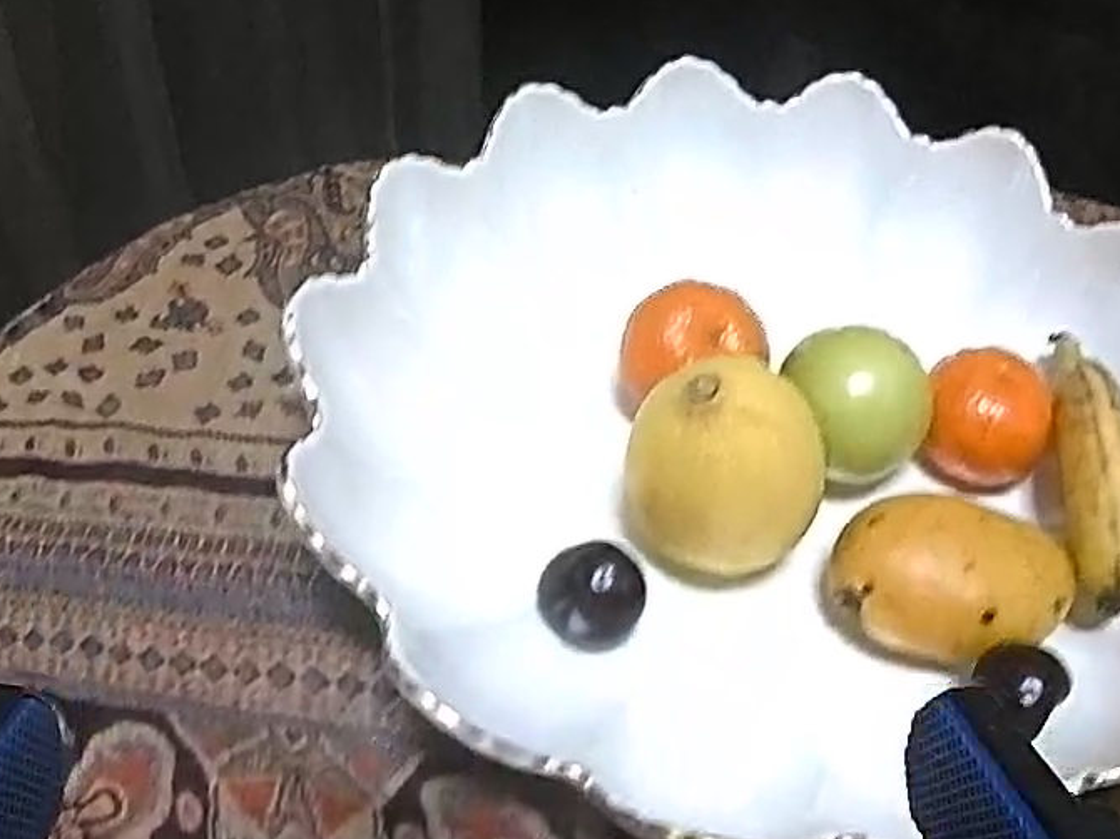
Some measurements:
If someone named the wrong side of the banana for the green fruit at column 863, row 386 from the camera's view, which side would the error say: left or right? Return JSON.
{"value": "right"}
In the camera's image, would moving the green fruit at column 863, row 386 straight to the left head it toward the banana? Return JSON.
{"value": "no"}
